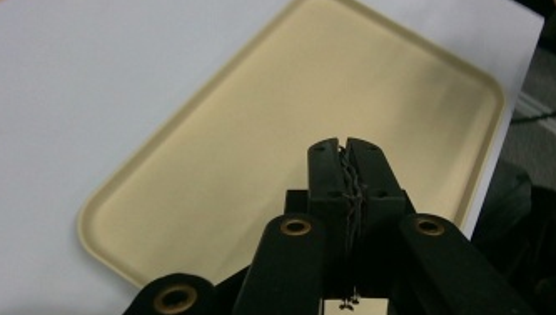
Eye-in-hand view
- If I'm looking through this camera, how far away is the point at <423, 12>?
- 45.3 cm
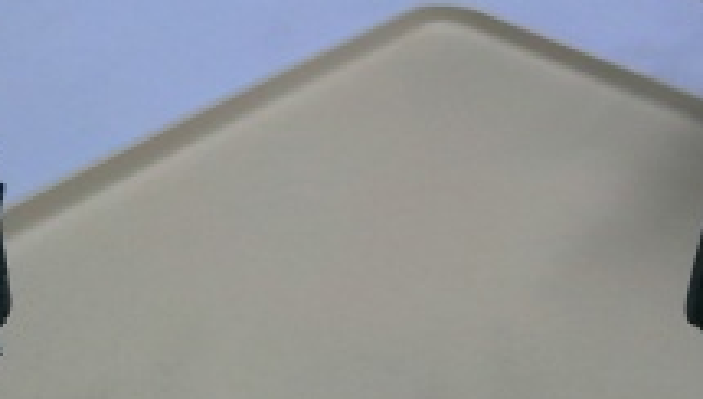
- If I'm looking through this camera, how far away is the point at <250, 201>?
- 29.3 cm
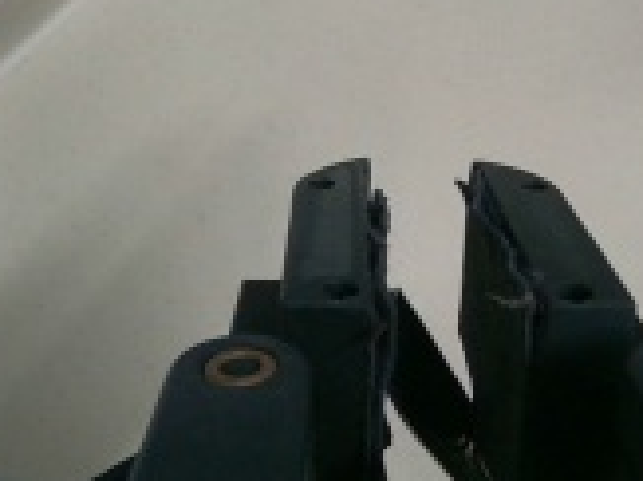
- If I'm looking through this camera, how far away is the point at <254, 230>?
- 18.0 cm
